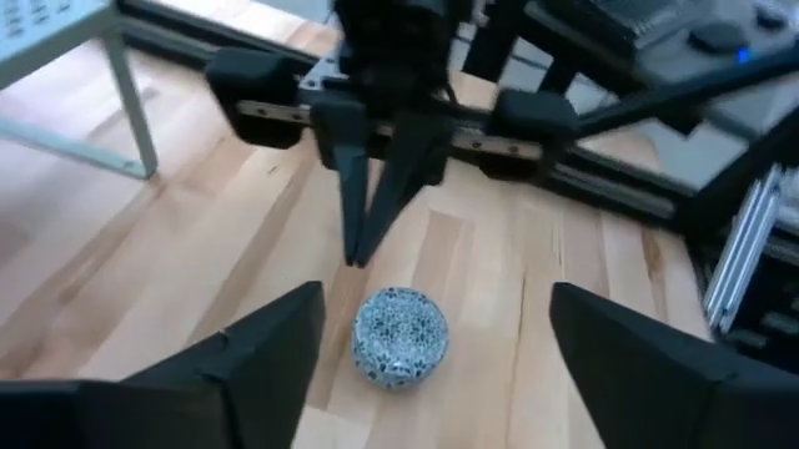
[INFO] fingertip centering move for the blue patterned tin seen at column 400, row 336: 1.2 centimetres left and 9.9 centimetres down
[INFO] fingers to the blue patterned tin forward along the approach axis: 12.5 centimetres
